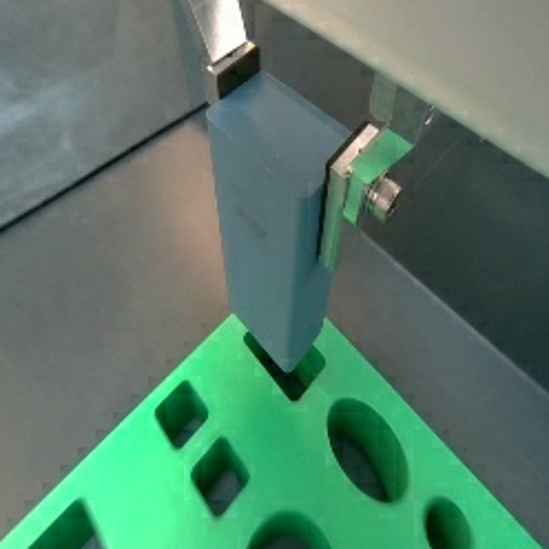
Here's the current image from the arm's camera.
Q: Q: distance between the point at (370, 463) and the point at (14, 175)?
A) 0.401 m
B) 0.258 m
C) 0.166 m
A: A)
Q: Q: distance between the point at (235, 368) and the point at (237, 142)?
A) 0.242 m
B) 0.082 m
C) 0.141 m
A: C)
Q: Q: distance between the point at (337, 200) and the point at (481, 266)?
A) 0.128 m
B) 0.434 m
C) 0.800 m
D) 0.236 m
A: D)
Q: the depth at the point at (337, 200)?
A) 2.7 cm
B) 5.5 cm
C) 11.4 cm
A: C)
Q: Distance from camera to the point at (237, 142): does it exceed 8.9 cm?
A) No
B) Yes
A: B)
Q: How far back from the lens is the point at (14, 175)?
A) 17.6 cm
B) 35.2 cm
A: B)
